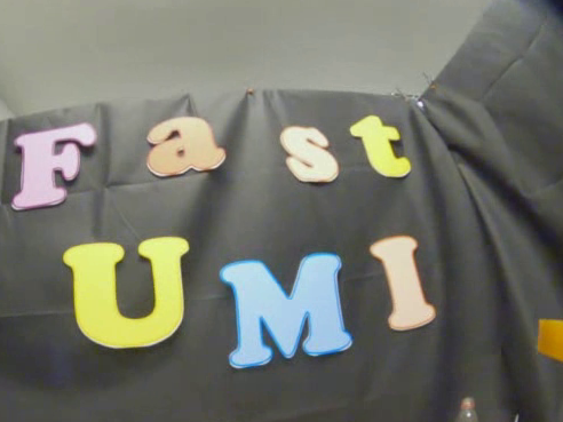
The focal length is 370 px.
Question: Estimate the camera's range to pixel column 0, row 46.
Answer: Maybe 2051 millimeters.

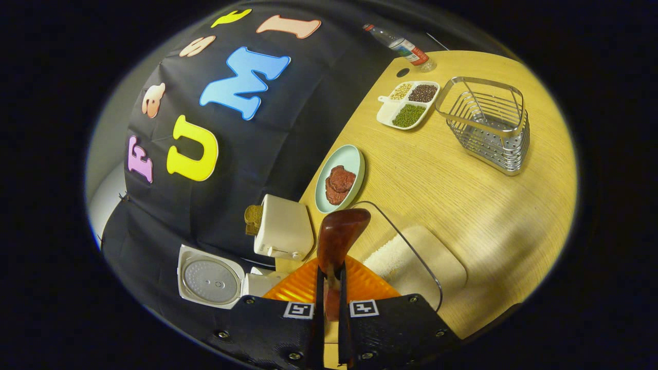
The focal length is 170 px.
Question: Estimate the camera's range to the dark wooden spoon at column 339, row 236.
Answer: Maybe 91 millimeters.

